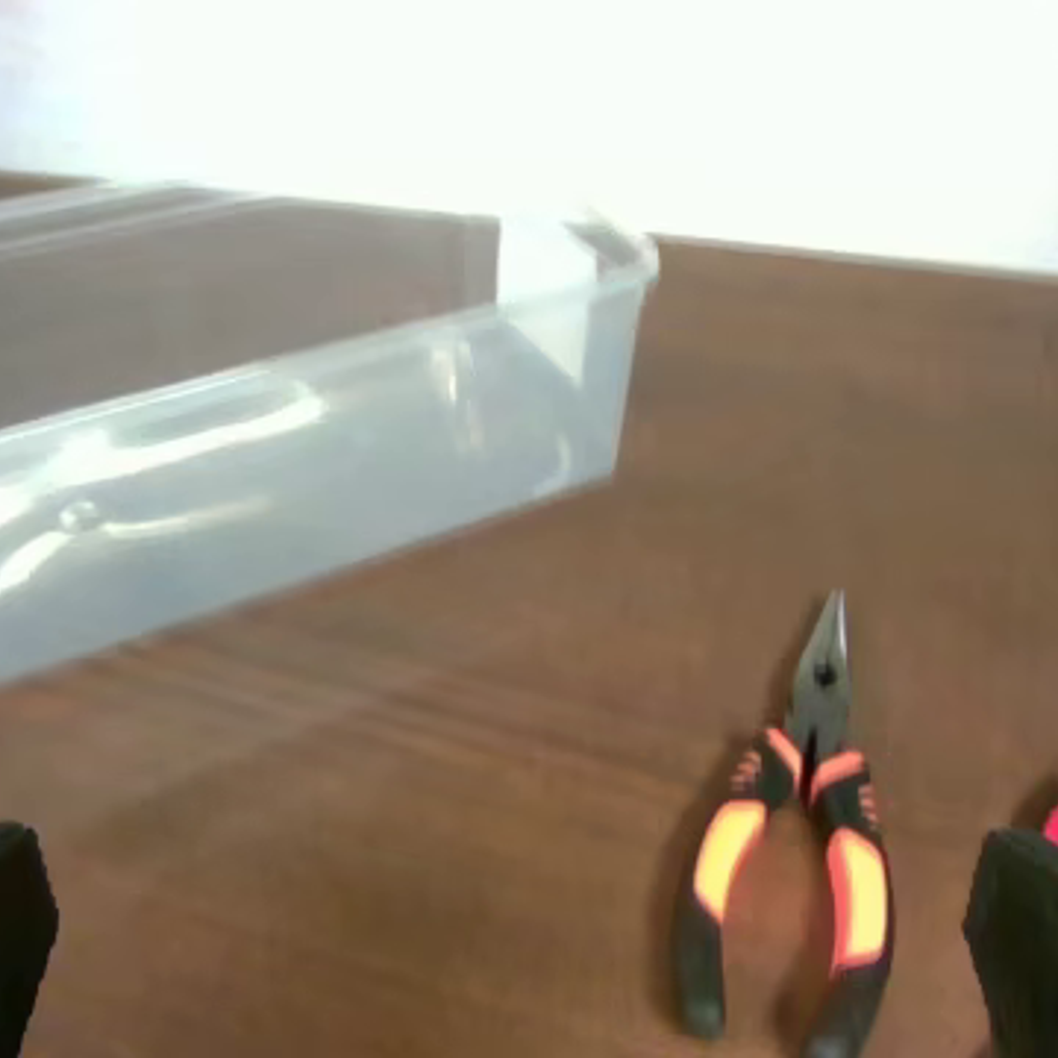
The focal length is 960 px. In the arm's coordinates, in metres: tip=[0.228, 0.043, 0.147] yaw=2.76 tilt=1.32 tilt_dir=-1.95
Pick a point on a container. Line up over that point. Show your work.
Container: pixel (362, 407)
Going straight down, the gripper lands: below the picture
Error right in the picture ≈ -0.051 m
Error up in the picture ≈ 0.223 m
Picture right, in the arm's axes = (cos(yaw), sin(yaw)) = (cos(2.76), sin(2.76)) = (-0.928, 0.372)
Picture up, in the arm's axes = (-sin(yaw), cos(yaw)) = (-0.372, -0.928)
Move = error right × picture right + error up × picture up = -0.051 × (-0.928, 0.372) + 0.223 × (-0.372, -0.928) = (-0.036, -0.226) m
Target = tip + move = (0.228, 0.043) + (-0.036, -0.226) = (0.192, -0.183) m
Distance to move = √((-0.036)² + (-0.226)²) = 0.229 m
Already lined up (within 0.02 m)? 0.229 ≥ 0.02, so no
